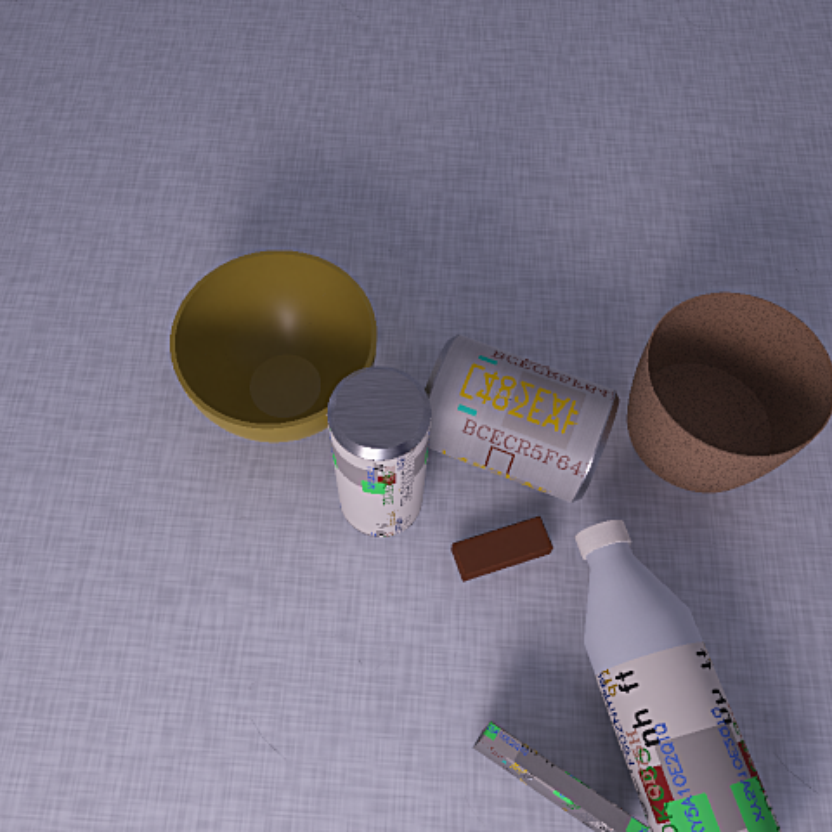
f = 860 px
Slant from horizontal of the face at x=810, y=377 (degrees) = 87
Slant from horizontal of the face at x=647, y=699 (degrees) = 34
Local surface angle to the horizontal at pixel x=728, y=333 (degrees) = 84
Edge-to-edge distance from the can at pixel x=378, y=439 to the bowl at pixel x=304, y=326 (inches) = 0.6
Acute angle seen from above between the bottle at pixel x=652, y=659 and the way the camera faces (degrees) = 19
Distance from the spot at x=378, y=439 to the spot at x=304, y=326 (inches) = 7.4
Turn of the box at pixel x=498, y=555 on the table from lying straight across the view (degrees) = 19
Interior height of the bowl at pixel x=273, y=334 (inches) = 2.6
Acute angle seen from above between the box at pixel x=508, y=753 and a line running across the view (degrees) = 33
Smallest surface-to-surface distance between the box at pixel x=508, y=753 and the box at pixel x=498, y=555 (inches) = 3.4
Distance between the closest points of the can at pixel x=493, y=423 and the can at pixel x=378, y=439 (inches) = 0.3
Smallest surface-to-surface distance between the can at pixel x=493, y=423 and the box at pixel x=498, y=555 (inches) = 0.6
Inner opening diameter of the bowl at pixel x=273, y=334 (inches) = 4.7
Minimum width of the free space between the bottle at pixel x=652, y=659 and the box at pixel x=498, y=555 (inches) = 0.6
